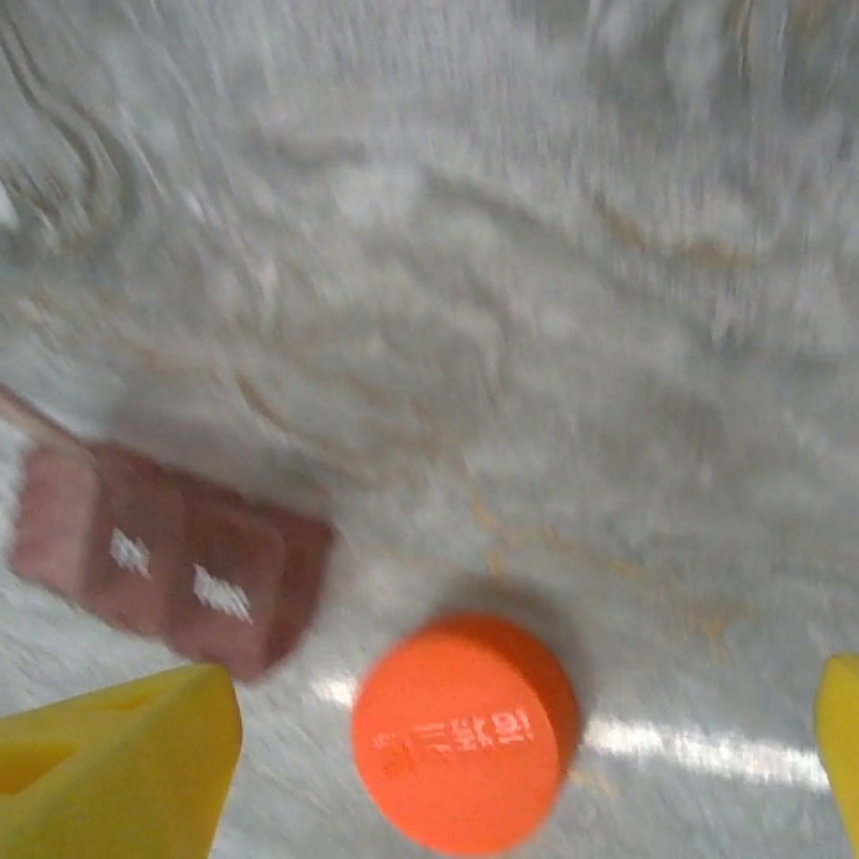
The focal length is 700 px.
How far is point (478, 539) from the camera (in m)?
0.17
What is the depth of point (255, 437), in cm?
18.7
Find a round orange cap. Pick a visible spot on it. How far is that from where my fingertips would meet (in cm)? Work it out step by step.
Where the fingertips would meet: at (527, 694), depth ≈ 9.3 cm
Round orange cap: at (464, 731), depth ≈ 15.1 cm
Ahead = object depth - fingertip depth = 15.1 - 9.3 = 5.8 cm
Right of the fingertips ≈ -1.3 cm
Down from the fingertips ≈ 3.0 cm
Straight-line distance = sqrt(ahead^2 + right^2 + down^2) = sqrt(5.8^2 + (-1.3)^2 + 3.0^2) = 6.7 cm
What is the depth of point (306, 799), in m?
0.19
